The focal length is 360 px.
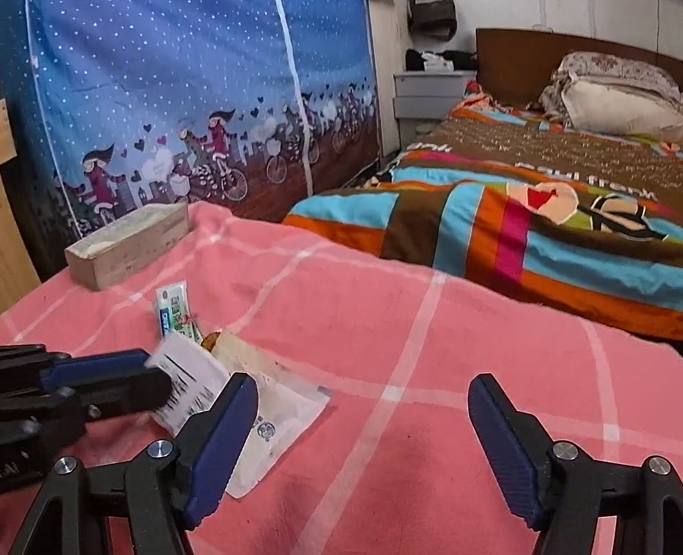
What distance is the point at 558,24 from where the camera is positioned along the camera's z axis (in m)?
1.484

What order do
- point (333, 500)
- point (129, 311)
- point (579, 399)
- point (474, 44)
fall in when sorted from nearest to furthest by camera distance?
point (333, 500) < point (579, 399) < point (129, 311) < point (474, 44)

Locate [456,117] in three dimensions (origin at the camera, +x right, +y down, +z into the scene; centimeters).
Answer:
(52.1, -74.2, 146.5)

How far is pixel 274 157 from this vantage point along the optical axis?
3.450 feet

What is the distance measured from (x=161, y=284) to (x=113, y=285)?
6.1 cm

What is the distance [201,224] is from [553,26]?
239.9 centimetres

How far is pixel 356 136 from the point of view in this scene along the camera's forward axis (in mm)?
1475

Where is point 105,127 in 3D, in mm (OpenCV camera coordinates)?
(-513, -323, 594)

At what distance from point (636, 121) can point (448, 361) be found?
178.9cm

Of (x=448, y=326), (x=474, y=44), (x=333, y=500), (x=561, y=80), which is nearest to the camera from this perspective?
(x=333, y=500)

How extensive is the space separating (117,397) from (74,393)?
0.018m

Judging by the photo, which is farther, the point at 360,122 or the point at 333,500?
the point at 360,122

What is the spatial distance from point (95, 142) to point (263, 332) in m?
0.695

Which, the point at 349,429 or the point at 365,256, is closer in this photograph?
the point at 349,429

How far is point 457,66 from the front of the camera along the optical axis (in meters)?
1.793

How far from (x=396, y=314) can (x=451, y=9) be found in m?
2.395

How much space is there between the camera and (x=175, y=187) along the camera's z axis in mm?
784

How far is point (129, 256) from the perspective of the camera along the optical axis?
289 millimetres

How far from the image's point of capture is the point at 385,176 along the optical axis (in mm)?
803

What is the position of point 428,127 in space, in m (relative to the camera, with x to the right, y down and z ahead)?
(0.476, -0.839, 1.817)

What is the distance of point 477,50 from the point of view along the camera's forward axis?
1.779 m

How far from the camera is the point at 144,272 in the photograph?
0.932 ft

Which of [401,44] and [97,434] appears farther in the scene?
[401,44]
